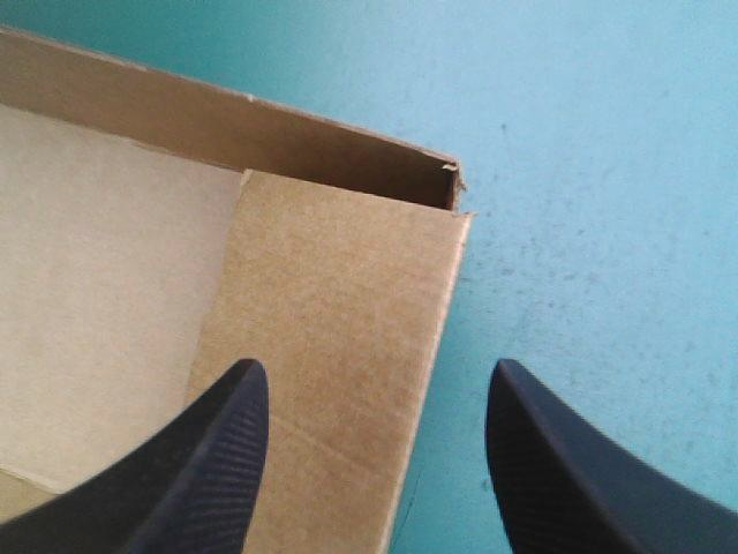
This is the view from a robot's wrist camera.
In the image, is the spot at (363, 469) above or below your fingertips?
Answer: below
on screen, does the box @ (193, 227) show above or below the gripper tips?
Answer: above
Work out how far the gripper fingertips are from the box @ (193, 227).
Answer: ~19.2 centimeters
